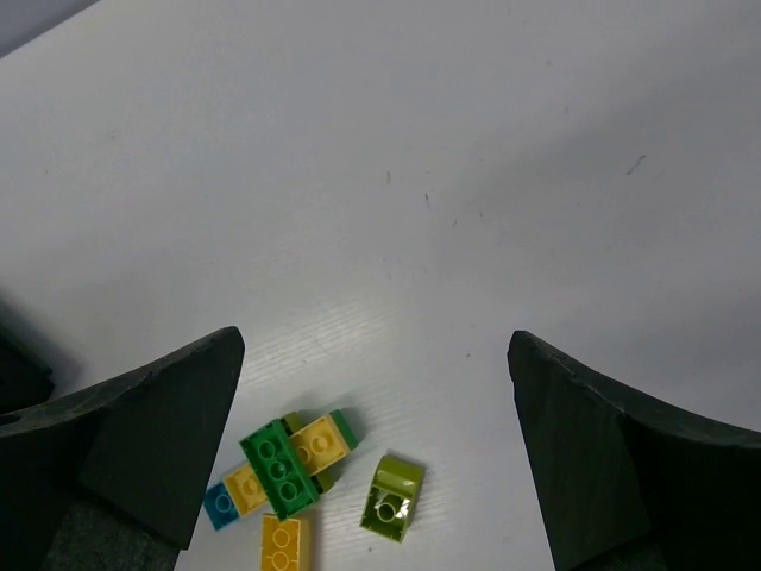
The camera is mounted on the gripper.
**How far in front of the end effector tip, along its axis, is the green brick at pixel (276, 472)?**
2.7 cm

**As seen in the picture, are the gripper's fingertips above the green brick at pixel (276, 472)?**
yes

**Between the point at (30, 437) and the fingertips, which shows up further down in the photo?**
the point at (30, 437)

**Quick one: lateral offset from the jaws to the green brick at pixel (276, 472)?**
left 7.6 cm

